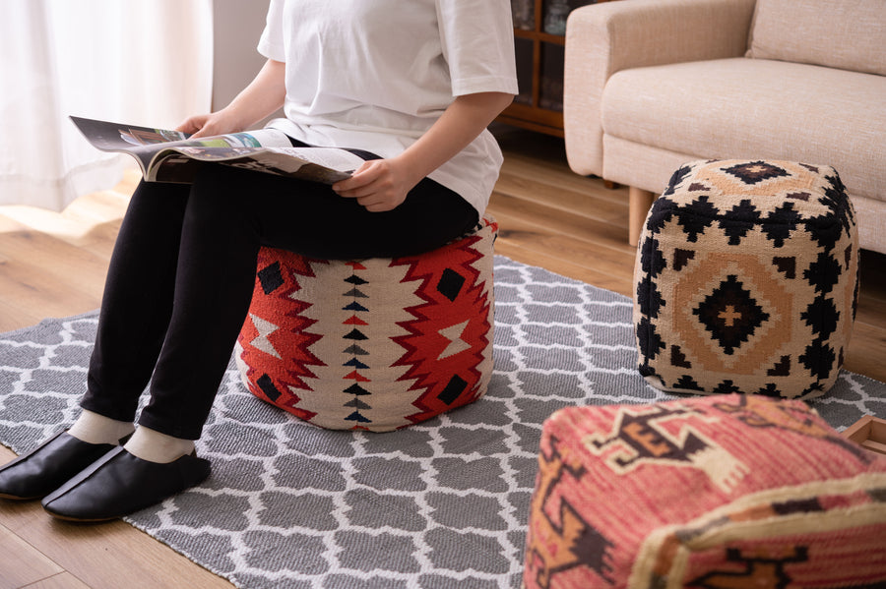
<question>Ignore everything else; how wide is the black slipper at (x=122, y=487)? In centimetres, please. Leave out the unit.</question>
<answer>9.4</answer>
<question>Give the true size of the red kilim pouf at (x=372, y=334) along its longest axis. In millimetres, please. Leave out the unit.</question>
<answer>403</answer>
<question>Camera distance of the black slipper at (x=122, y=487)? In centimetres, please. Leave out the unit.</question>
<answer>206.2</answer>
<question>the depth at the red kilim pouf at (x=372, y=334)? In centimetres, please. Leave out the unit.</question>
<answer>224.2</answer>
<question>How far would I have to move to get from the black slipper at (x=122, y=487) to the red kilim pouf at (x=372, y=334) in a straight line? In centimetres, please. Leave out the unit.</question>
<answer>44.0</answer>
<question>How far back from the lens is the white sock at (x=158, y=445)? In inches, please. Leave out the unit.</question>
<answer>81.5</answer>
